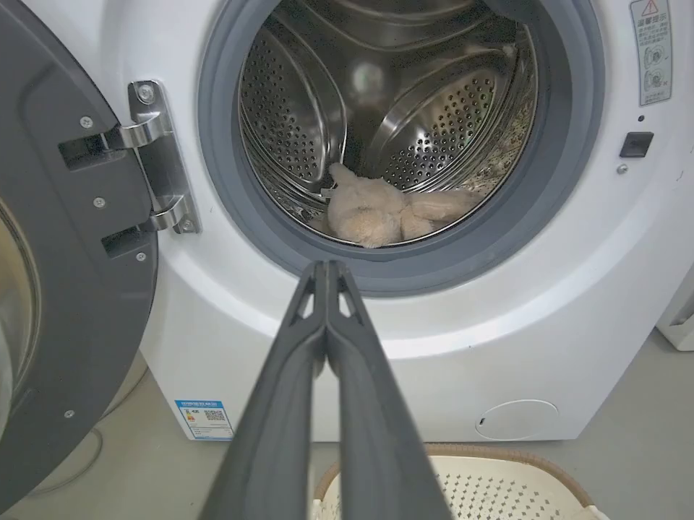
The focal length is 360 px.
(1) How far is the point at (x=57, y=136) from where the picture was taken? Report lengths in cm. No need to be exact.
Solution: Approximately 22 centimeters.
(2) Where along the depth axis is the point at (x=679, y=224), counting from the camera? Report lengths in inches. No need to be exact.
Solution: Approximately 13 inches.
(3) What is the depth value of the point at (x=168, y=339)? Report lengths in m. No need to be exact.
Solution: Approximately 0.41 meters.
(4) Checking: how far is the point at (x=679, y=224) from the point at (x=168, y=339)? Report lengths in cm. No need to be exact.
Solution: Approximately 55 centimeters.
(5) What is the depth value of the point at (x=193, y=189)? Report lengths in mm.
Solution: Approximately 327 millimeters.
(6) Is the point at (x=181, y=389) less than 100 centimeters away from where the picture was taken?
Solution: Yes.
